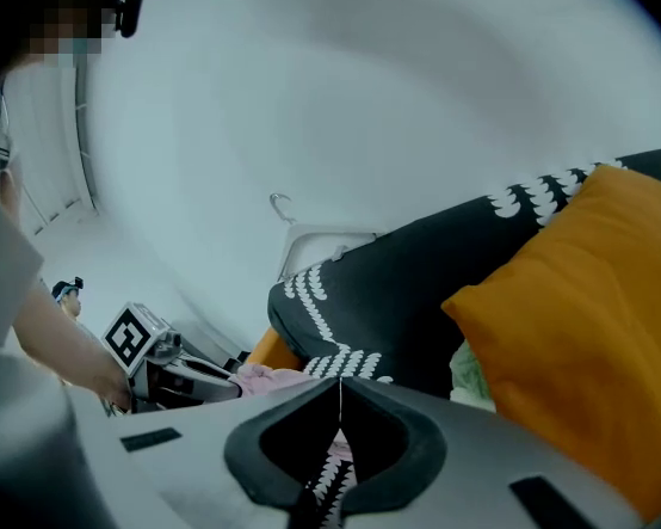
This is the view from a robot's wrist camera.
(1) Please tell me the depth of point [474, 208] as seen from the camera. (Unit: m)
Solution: about 0.26 meters
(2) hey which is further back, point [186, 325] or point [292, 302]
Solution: point [186, 325]
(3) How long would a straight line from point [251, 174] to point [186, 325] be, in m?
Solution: about 1.96 meters
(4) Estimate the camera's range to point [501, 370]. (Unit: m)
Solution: about 0.12 meters
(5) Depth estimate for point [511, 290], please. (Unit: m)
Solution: about 0.15 meters
